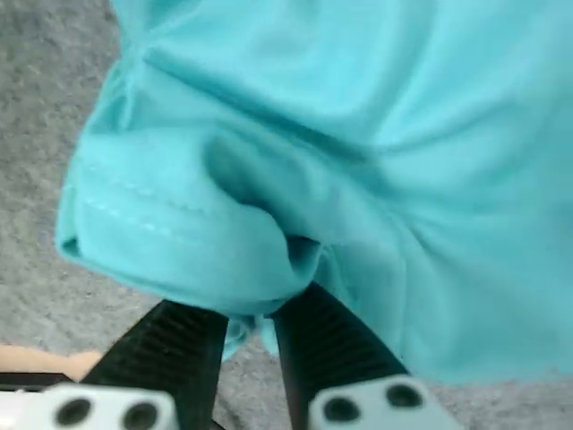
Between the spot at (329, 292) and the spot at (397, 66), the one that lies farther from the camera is the spot at (329, 292).
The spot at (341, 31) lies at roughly 4 inches from the camera.
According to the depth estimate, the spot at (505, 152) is 4 inches from the camera.
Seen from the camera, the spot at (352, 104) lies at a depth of 4 inches.
